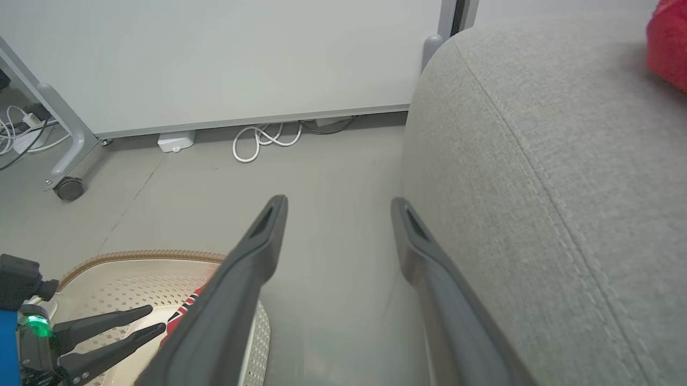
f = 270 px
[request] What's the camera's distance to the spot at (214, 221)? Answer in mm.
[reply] In camera coordinates, the spot at (214, 221) has a depth of 572 millimetres.
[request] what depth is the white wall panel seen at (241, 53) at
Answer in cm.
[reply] The white wall panel seen at (241, 53) sits 56.9 centimetres from the camera.
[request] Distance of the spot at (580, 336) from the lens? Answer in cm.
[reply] The range from the camera to the spot at (580, 336) is 10.2 centimetres.
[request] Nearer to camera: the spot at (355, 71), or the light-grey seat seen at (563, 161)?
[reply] Between the spot at (355, 71) and the light-grey seat seen at (563, 161), the one closer to the camera is the light-grey seat seen at (563, 161).
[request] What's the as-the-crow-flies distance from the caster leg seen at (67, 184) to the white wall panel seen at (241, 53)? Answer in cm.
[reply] The caster leg seen at (67, 184) and the white wall panel seen at (241, 53) are 56.2 centimetres apart.
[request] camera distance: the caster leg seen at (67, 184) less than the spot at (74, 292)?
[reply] No.
